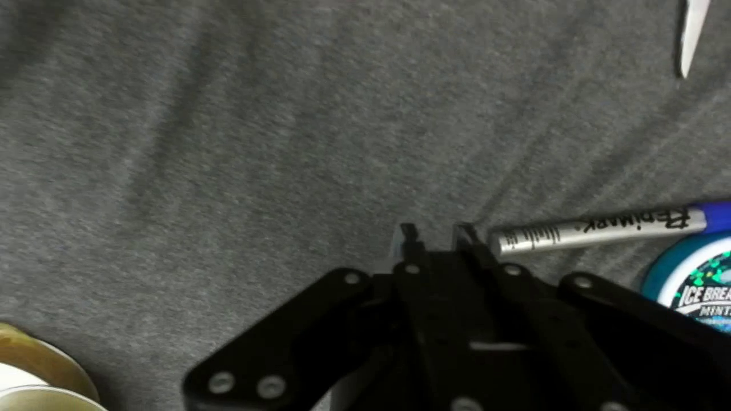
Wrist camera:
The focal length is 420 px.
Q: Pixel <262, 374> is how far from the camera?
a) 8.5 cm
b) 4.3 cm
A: a) 8.5 cm
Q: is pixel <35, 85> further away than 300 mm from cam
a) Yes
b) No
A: b) No
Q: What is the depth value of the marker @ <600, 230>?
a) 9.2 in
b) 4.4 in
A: a) 9.2 in
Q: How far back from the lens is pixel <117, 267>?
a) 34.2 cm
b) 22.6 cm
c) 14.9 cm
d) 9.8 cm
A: b) 22.6 cm
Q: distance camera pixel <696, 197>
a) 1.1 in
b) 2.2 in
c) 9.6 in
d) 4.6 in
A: c) 9.6 in
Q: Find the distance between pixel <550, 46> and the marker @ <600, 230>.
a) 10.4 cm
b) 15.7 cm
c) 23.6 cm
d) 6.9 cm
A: a) 10.4 cm
